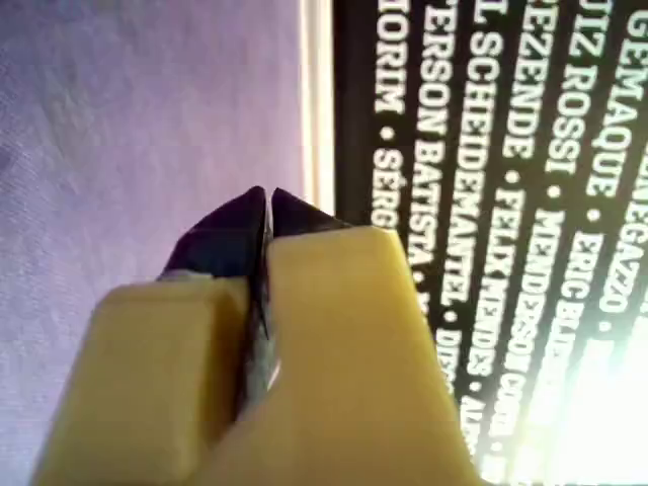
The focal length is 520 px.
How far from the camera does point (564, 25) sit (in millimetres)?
470

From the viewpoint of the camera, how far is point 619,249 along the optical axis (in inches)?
21.66

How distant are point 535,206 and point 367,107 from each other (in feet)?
0.649

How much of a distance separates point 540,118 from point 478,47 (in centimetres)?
8.8

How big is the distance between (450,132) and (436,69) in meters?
0.063

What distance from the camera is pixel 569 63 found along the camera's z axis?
0.483 m

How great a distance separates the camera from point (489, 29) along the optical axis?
0.492 m

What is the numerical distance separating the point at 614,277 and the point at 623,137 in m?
0.149

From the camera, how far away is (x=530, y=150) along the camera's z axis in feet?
1.749

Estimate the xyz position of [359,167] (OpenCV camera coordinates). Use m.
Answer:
(0.034, -0.106, 0.602)

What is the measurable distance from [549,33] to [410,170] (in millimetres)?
183

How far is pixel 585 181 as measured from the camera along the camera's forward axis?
52.9 cm

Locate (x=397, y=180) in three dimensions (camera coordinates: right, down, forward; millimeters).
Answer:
(74, -91, 597)

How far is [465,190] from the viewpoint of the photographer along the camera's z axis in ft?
1.896

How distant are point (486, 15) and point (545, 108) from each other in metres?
0.100

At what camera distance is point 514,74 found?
504mm

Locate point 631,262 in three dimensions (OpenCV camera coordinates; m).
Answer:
(0.305, -0.003, 0.552)

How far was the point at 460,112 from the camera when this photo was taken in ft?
1.766
